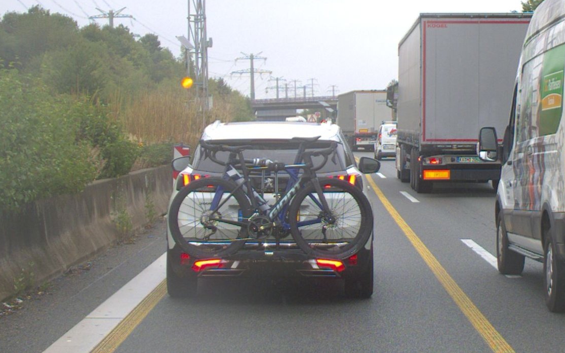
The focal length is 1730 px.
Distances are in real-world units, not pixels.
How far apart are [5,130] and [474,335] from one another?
4.62 m

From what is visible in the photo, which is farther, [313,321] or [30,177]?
[30,177]

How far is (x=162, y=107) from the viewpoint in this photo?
3667cm

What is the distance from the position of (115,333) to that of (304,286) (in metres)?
1.68

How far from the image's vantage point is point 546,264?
17360 millimetres

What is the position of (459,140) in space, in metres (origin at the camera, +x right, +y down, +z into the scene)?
(3.80, -0.76, 37.10)

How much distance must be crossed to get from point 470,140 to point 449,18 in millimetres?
2627

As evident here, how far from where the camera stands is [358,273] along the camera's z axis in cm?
1380

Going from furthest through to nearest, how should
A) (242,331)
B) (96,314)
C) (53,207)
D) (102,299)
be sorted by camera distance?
(53,207), (102,299), (96,314), (242,331)

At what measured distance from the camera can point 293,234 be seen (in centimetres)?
1399

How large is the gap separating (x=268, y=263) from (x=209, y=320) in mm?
647

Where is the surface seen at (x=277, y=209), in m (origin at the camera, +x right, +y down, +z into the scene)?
(-0.04, 0.27, 14.08)

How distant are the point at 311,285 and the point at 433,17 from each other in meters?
22.6

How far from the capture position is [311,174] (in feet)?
46.3

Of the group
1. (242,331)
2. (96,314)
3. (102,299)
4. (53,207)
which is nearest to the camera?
(242,331)

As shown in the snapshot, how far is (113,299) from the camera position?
15365 millimetres

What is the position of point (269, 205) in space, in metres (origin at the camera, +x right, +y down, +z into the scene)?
(-0.11, 0.23, 13.91)

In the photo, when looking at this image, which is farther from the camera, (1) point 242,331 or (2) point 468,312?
(2) point 468,312

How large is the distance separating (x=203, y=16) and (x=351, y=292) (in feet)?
141

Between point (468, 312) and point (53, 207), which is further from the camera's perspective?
point (53, 207)

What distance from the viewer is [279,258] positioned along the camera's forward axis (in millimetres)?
13679

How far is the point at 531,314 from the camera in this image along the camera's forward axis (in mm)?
14045

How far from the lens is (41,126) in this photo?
16.1 m
